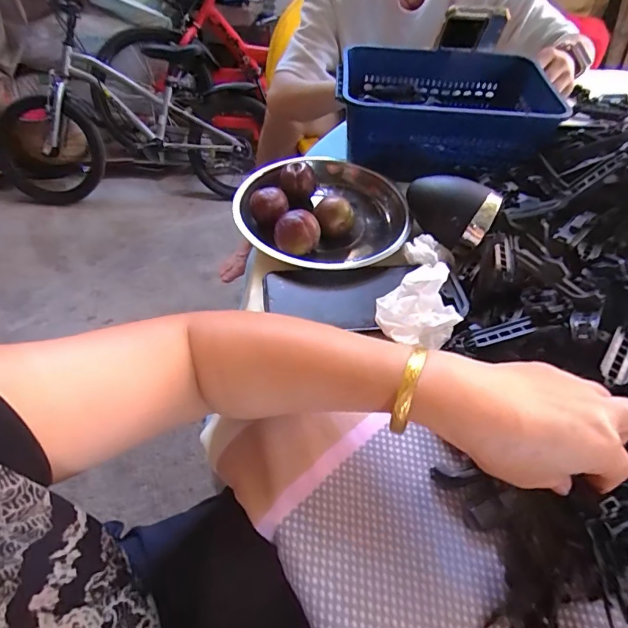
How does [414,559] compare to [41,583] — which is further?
[414,559]

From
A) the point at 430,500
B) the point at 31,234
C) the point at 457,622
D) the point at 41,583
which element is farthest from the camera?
the point at 31,234

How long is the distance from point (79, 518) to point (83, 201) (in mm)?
1648

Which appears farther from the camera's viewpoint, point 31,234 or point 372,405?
point 31,234

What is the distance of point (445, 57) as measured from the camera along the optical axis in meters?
0.59

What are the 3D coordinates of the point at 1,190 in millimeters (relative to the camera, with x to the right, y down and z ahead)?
(-1079, -425, 1461)

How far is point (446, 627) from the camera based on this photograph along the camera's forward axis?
0.860 ft

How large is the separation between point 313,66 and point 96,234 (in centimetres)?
101.1

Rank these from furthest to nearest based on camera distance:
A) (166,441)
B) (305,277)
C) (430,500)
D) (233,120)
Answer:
(233,120)
(166,441)
(305,277)
(430,500)

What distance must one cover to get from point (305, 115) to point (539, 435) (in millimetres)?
869

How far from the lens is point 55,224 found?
1504mm

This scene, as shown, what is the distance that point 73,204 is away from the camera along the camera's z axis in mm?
1591

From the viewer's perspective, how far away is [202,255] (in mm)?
1561

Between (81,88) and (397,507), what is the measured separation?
1660 mm

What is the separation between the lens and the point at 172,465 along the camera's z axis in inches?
41.02

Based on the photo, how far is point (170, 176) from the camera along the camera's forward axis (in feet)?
6.04

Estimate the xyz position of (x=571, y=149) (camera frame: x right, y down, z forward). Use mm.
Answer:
(284, -181, 487)

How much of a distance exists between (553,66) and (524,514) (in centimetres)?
67.0

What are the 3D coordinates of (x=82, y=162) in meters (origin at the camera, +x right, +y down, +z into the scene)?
(-0.874, -0.570, 1.603)

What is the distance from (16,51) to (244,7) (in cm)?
116.8

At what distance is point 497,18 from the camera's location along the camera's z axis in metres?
0.55

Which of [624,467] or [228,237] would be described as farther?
[228,237]

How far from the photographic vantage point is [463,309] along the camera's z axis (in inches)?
15.55
